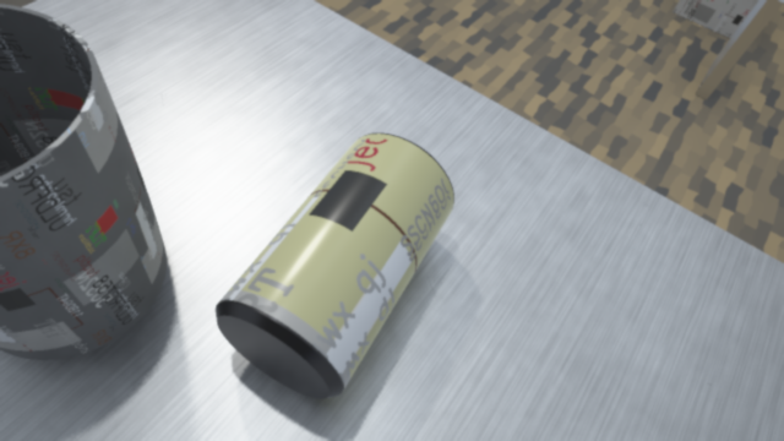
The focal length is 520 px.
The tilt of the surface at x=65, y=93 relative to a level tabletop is 89°.
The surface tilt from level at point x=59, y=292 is 88°.
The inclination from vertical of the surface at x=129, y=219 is 1°.
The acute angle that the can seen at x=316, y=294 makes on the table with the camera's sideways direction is 62°.
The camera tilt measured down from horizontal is 54°.
